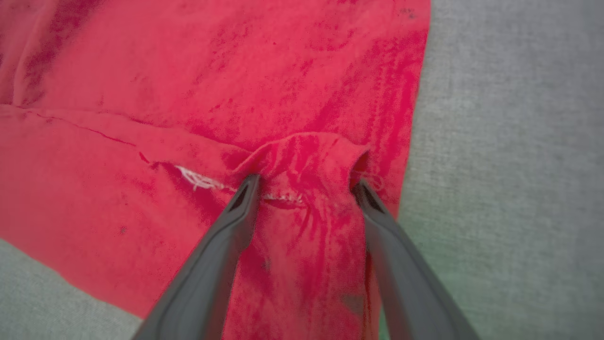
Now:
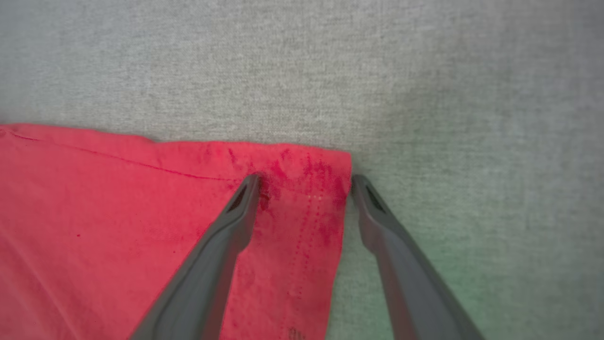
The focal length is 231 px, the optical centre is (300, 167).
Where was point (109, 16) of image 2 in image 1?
out of view
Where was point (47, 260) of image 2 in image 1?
[119, 114]
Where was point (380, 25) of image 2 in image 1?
out of view
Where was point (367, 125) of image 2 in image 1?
[488, 26]
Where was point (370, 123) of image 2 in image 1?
[490, 26]
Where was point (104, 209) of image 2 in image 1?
[219, 67]
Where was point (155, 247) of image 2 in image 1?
[269, 99]
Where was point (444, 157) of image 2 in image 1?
[550, 54]
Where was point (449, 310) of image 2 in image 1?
on the gripper
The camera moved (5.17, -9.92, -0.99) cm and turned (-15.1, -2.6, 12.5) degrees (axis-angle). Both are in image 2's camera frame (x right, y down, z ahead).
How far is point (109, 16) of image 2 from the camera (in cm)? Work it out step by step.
Same point in image 1: out of view, so can't triangulate
Depth ≈ 12.8 cm
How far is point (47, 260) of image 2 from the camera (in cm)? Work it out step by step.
Same point in image 1: (119, 114)
Lens distortion: too large to triangulate
Depth ≈ 13.4 cm
